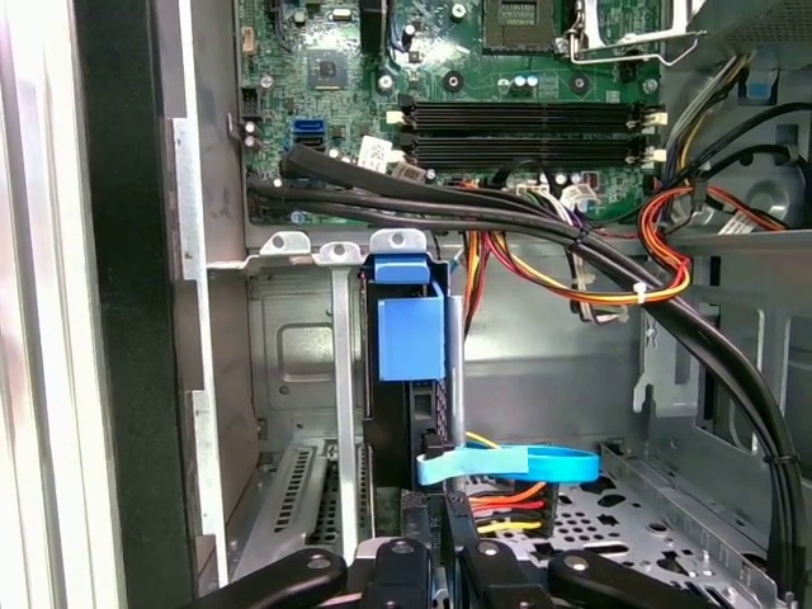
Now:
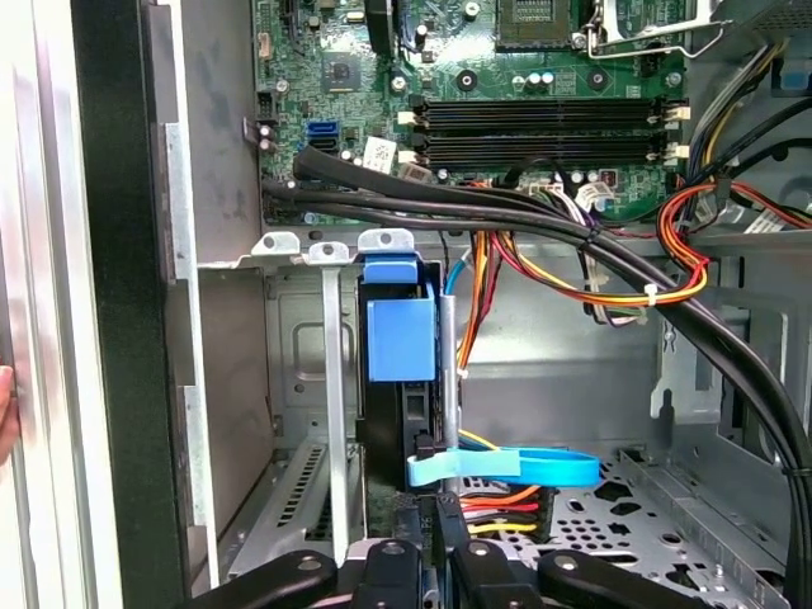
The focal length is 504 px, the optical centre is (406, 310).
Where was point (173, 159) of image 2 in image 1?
[181, 156]
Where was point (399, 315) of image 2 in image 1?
[409, 314]
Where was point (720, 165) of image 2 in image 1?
[693, 169]
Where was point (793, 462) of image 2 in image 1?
[774, 450]
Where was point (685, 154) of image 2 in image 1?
[662, 157]
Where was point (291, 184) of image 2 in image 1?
[277, 182]
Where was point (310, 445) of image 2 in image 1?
[296, 448]
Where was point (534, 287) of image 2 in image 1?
[517, 286]
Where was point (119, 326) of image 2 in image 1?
[125, 330]
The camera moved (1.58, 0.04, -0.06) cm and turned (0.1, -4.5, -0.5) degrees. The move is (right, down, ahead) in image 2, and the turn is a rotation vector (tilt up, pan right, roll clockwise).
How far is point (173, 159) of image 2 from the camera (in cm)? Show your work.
Match in image 1: (181, 156)
Lens distortion: small
Without the rotation = (181, 156) rotated by (-0.1, 4.5, 0.5) degrees = (228, 160)
Shift in x = 228 − 173 = 55 px
Pixels from centre = 228 − 406 = -178 px
Depth = (focal length × move right − pixels from centre × move ahead) ÷ shift = (504 × 1.58 − (-178) × (-0.06)) ÷ 55 = (796.32 − 10.68) ÷ 55 = 785.64 ÷ 55 = 14.3 cm
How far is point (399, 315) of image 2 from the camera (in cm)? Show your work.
Match in image 1: (409, 314)
Lens distortion: small
Without the rotation = (409, 314) rotated by (-0.1, 4.5, 0.5) degrees = (449, 315)
Shift in x = 449 − 399 = 50 px
Pixels from centre = 449 − 406 = 43 px
Depth = (focal length × move right − pixels from centre × move ahead) ÷ shift = (504 × 1.58 − 43 × (-0.06)) ÷ 50 = (796.32 − (-2.58)) ÷ 50 = 798.9 ÷ 50 = 16.0 cm
